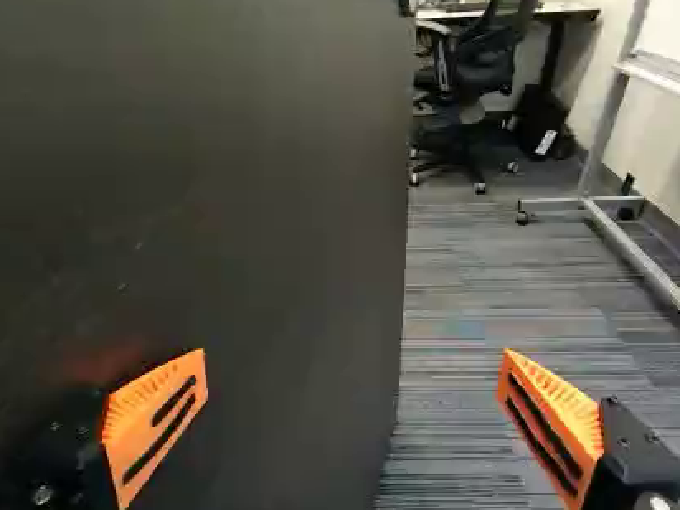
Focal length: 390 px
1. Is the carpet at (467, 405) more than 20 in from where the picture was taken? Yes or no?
yes
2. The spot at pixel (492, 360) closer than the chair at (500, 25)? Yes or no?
yes
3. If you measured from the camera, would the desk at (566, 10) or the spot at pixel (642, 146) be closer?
spot at pixel (642, 146)
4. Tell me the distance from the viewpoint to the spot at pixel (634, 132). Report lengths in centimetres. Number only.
186.5
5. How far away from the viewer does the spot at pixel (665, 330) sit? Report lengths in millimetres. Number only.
1260
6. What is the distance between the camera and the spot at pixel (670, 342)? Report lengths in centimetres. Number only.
122.0
